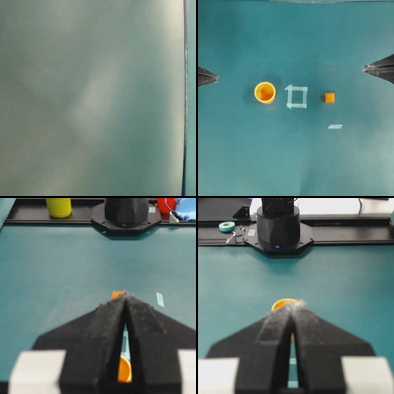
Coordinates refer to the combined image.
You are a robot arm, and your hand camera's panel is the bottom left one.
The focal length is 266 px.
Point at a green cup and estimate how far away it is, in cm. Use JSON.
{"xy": [59, 204], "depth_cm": 82.7}
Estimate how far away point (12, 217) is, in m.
0.839
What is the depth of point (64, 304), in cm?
54.1
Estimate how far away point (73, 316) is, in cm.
51.4
